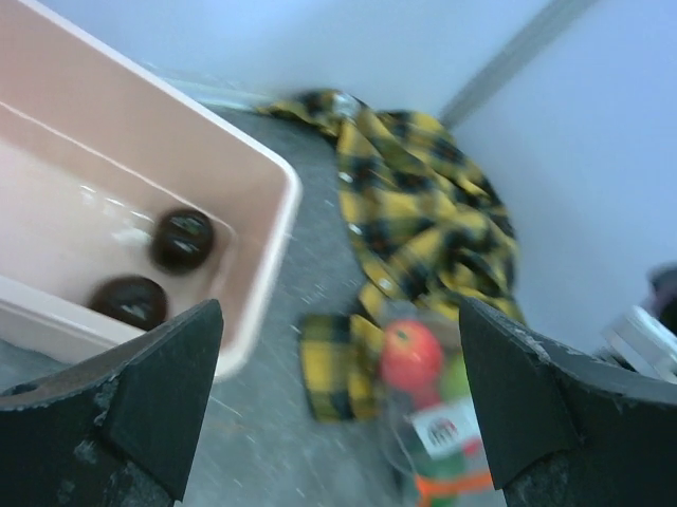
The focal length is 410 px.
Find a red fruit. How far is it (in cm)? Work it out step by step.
Pixel: (413, 359)
Edge pixels: (409, 391), (417, 321)
Size in the image = √((417 - 409)² + (391 - 321)²) = 70 px
Real size ≈ 8.1 cm
Depth = focal length · real size / size in the image = 410 · 8.1 / 70 = 47.4 cm
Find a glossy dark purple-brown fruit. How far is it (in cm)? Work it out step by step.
Pixel: (132, 300)
Edge pixels: (100, 286), (167, 312)
Size in the image = √((167 - 100)² + (312 - 286)²) = 72 px
Real size ≈ 5.4 cm
Depth = focal length · real size / size in the image = 410 · 5.4 / 72 = 30.8 cm
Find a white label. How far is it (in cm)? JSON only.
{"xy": [445, 427], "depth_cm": 36.5}
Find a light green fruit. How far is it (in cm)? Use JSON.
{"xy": [455, 388], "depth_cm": 44.1}
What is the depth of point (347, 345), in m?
0.472
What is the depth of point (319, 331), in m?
0.468
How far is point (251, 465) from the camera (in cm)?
37.2
